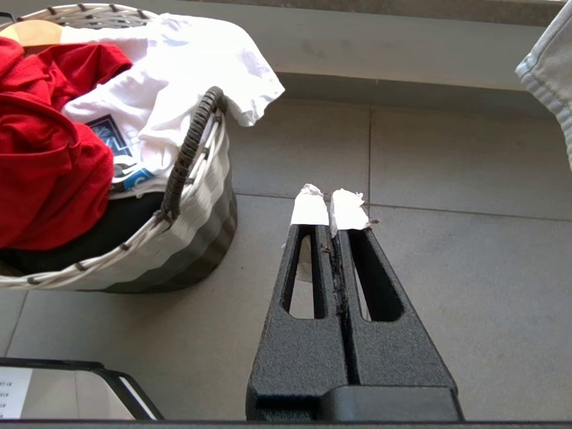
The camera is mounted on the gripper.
dist the surface at (447, 309) to the surface at (305, 29) ... 22.1 in.
more remote of the surface at (254, 242) and the surface at (214, 50) ... The surface at (254, 242).
real distance the surface at (406, 28) to the surface at (406, 190) ... 11.6 in.
nearer to lens (the surface at (50, 271) / the surface at (305, 29)) ... The surface at (50, 271).
closer to camera (the surface at (406, 190) vs the surface at (406, 28)) ... The surface at (406, 28).
d(the surface at (254, 242), the surface at (214, 50)) ... 15.4 in.
